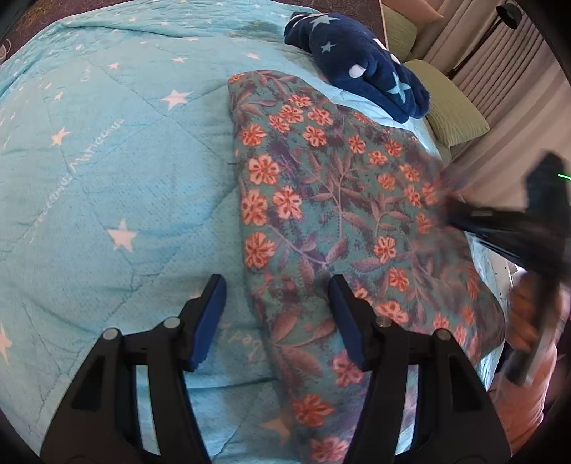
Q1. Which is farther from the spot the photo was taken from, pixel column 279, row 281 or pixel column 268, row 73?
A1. pixel column 268, row 73

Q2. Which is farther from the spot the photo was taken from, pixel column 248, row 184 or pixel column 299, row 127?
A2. pixel column 299, row 127

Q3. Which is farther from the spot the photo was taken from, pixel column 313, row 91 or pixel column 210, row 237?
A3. pixel column 313, row 91

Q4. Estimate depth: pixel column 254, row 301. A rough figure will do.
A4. 0.10 m

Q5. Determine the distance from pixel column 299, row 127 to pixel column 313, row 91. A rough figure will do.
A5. 0.06 m

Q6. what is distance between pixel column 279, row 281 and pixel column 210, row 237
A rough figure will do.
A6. 0.04 m

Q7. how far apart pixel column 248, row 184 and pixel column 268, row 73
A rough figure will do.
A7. 0.13 m

